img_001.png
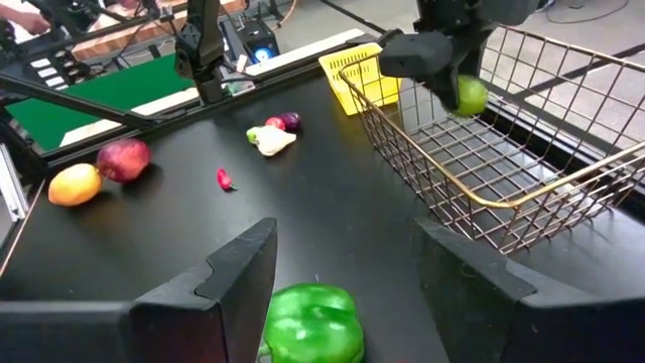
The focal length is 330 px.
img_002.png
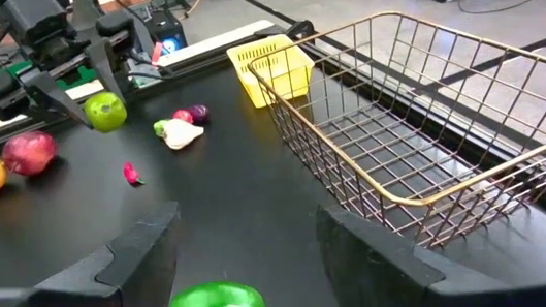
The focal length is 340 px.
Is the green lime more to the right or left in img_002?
left
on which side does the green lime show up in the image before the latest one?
right
